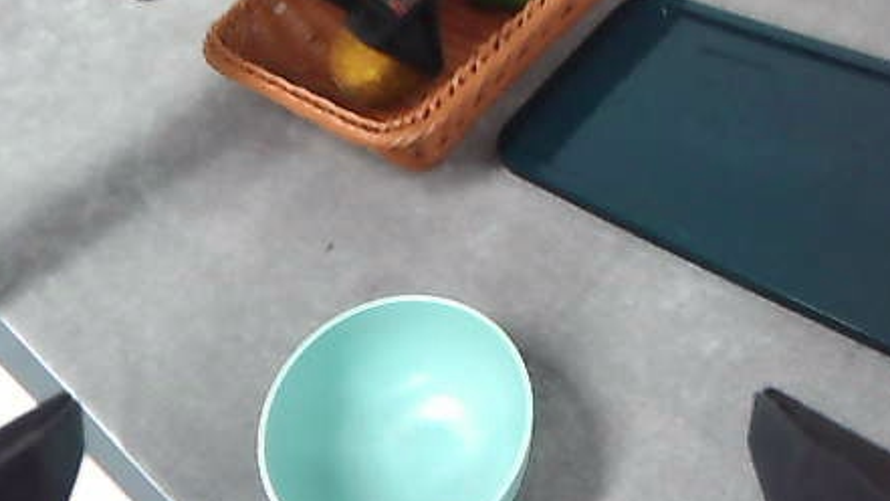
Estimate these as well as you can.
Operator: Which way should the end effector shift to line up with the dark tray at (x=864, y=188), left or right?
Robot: right
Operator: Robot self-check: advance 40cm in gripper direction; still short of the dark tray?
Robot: no
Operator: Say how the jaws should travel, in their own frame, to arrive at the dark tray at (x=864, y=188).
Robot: right 22.3cm, down 8.7cm, forward 32.2cm
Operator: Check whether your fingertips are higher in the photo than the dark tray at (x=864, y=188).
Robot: no
